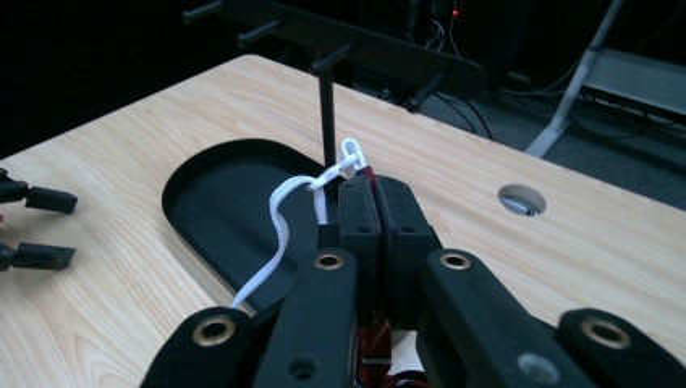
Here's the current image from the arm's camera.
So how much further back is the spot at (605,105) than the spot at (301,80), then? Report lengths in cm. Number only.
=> 114.8
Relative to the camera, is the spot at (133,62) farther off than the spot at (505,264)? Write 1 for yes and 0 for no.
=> 1
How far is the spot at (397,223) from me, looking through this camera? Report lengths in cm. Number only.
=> 8.2
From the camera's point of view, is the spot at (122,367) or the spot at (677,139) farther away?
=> spot at (677,139)
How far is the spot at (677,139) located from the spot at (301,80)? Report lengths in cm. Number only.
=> 184.9
